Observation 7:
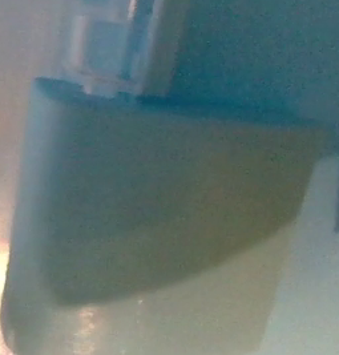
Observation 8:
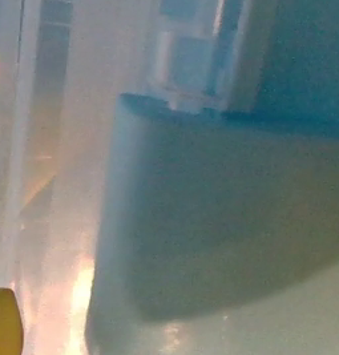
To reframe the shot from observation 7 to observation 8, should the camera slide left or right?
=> Left
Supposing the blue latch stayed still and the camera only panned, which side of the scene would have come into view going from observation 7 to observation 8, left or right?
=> Left
